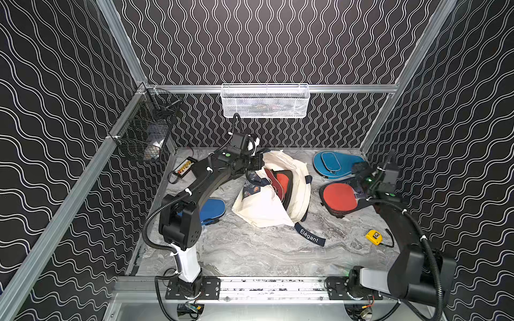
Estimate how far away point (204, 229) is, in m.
0.913
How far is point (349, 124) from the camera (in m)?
1.140
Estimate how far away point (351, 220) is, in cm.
94.1
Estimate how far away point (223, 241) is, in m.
0.880
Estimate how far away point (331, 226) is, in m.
0.918
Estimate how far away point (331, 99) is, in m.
1.018
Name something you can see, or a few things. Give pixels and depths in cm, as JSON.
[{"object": "yellow tape measure", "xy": [374, 236], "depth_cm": 86.6}]
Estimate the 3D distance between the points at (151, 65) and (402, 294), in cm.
116.5
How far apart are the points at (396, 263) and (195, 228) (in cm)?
48.6
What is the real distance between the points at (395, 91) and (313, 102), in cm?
37.0
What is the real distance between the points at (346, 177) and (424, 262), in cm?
69.9
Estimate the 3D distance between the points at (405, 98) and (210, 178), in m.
0.969
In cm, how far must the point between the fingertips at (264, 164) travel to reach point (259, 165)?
11.2
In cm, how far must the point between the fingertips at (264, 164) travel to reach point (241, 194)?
19.3
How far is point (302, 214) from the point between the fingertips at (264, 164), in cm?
26.7
